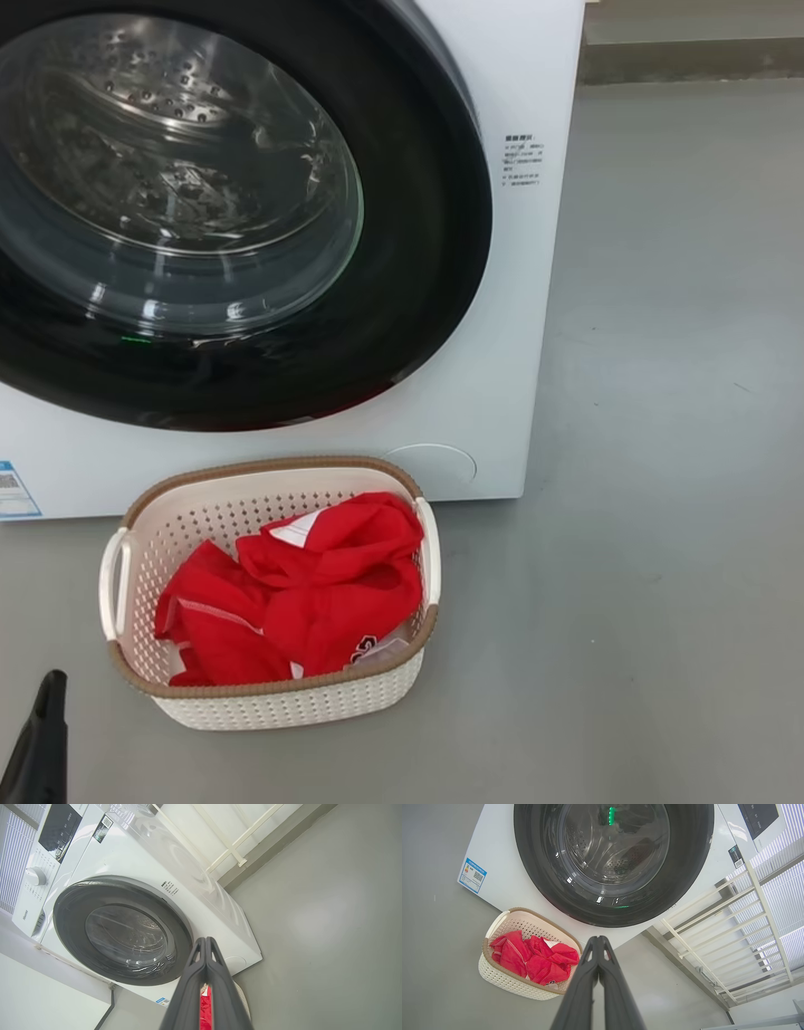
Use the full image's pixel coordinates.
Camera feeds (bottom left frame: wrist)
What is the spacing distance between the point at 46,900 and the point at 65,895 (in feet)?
0.499

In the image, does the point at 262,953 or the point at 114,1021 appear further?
the point at 114,1021

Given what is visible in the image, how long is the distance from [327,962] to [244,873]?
91.5 cm

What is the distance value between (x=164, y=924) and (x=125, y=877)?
0.573 ft

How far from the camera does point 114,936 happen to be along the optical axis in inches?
24.38

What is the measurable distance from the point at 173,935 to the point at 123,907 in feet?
0.581

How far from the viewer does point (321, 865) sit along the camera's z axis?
28.60 inches

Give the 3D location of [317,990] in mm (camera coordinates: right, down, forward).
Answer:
(354, 185, 452)

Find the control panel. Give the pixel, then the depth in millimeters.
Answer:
(56, 832), 394 millimeters

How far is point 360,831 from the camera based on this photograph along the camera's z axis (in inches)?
25.72

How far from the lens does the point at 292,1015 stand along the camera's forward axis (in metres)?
0.463

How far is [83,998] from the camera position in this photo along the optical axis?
5.817 ft

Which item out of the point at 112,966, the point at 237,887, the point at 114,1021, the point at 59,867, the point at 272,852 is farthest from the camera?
the point at 114,1021

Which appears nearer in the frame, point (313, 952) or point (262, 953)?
point (313, 952)

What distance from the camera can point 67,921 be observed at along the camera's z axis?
499 mm

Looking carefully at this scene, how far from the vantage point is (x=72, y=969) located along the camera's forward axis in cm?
185.9

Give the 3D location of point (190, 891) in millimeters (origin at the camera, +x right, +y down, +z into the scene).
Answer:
(-27, -117, 474)

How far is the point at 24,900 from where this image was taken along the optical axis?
1.685 feet
